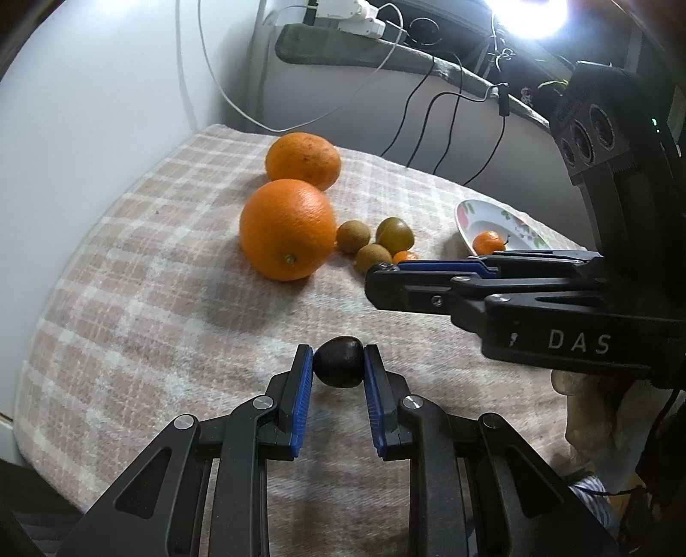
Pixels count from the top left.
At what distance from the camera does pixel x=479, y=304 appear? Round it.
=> 8 centimeters
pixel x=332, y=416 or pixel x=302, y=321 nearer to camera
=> pixel x=332, y=416
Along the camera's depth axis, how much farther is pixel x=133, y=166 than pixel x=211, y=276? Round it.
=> 4 centimeters
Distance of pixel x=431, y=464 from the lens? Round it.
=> 5 centimeters
